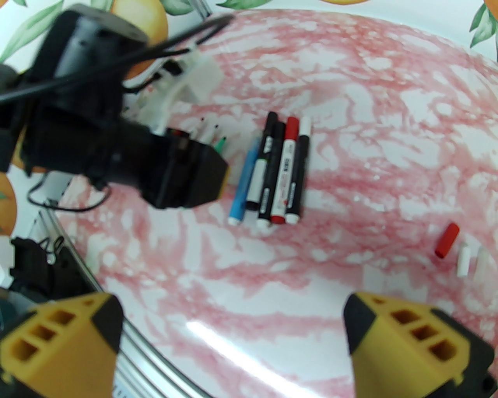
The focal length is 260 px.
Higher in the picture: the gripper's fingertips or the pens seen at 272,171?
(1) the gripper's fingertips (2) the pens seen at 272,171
(2) the pens seen at 272,171
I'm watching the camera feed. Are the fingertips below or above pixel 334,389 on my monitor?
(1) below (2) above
(2) above
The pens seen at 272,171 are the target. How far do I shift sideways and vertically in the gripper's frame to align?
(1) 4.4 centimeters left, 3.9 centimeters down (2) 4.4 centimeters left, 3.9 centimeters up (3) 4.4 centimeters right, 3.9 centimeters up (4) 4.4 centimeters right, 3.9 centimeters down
(4) 4.4 centimeters right, 3.9 centimeters down
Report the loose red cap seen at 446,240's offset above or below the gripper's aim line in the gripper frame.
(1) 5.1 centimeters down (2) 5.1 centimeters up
(1) 5.1 centimeters down
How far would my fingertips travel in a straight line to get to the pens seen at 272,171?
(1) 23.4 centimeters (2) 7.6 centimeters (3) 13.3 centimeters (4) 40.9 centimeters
(1) 23.4 centimeters
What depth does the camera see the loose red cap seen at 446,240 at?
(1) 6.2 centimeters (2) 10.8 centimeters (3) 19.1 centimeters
(3) 19.1 centimeters
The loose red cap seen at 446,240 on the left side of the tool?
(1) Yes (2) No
(2) No
